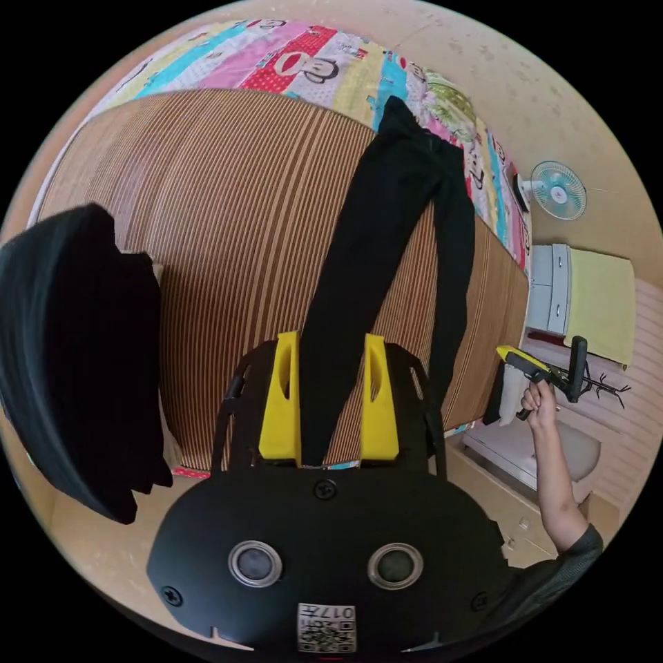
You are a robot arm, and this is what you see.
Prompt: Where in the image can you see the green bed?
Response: I can't see the green bed here.

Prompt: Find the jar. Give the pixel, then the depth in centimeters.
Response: The camera can't see the jar from here.

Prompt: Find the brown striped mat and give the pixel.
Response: (228, 207)

